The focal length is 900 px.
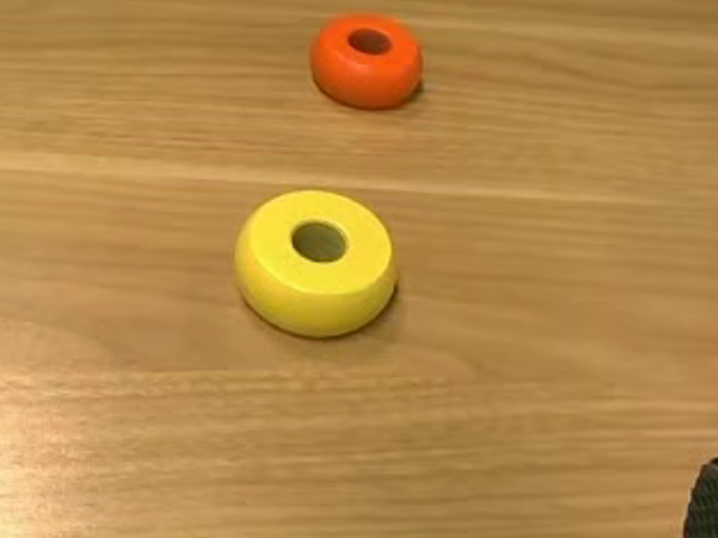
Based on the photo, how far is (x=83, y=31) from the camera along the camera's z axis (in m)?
0.35

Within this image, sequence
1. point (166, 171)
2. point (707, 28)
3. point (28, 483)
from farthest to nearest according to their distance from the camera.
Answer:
point (707, 28) > point (166, 171) > point (28, 483)

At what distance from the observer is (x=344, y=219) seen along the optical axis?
0.27m

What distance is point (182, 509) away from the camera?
0.22 meters

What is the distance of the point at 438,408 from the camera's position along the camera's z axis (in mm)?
258

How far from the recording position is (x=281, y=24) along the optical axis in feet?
1.23

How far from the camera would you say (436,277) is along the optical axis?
29.2 centimetres

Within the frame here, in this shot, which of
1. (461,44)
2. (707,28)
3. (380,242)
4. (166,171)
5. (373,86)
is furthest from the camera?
(707,28)

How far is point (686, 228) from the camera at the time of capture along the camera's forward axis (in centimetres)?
33.3

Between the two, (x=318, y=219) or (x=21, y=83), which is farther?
(x=21, y=83)

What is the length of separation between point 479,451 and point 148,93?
0.18 meters

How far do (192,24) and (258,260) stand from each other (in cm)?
15.2

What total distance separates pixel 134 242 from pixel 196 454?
0.08 metres

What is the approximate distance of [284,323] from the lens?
0.26 m

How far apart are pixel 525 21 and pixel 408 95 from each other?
0.10 m

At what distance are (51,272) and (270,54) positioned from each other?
0.14 meters

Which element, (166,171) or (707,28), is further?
(707,28)

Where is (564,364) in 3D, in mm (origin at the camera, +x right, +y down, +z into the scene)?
(60, 28, 279)

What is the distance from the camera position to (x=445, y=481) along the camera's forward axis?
0.24m

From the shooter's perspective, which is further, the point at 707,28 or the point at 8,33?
the point at 707,28

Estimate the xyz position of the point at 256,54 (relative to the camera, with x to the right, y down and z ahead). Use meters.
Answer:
(-0.042, -0.087, 0.356)

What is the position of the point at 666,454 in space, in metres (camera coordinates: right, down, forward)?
(0.084, 0.051, 0.264)

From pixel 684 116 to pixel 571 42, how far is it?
0.06 m
